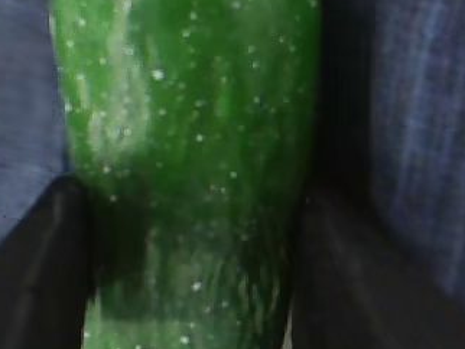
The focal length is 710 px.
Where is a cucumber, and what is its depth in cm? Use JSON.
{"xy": [184, 88], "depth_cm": 9.7}
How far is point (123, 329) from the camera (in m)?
0.106
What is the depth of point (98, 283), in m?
0.108
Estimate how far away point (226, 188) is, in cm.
10.1
